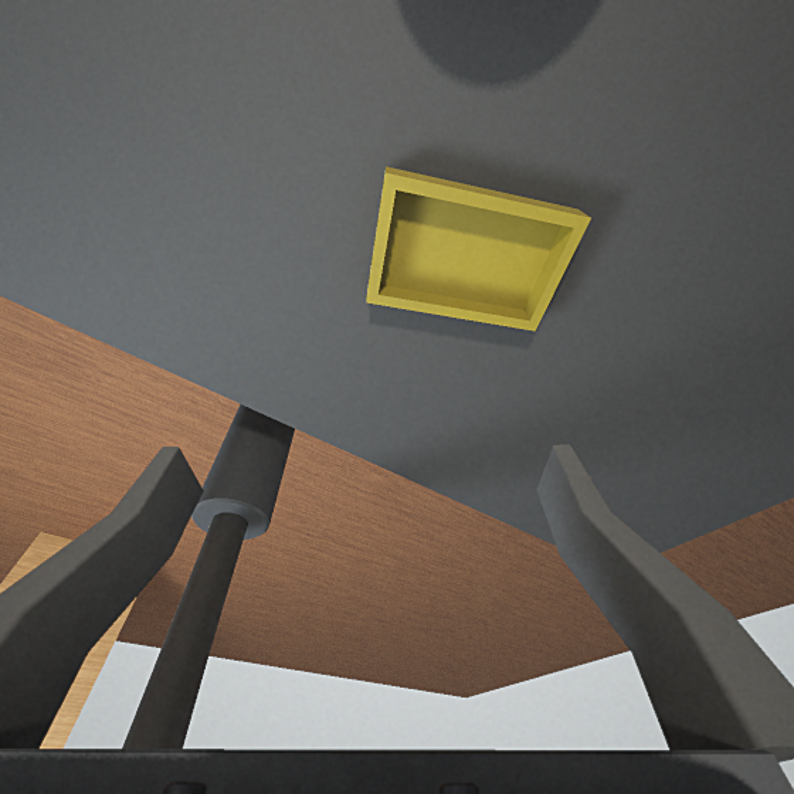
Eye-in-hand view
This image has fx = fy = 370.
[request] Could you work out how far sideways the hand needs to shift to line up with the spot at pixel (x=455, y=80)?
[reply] Just about 4cm right.
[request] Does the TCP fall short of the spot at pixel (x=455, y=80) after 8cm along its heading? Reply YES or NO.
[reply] YES.
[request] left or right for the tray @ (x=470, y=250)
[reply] From what I can see, right.
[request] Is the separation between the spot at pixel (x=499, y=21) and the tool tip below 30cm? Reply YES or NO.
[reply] YES.
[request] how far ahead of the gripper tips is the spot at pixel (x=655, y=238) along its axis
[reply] 20cm.
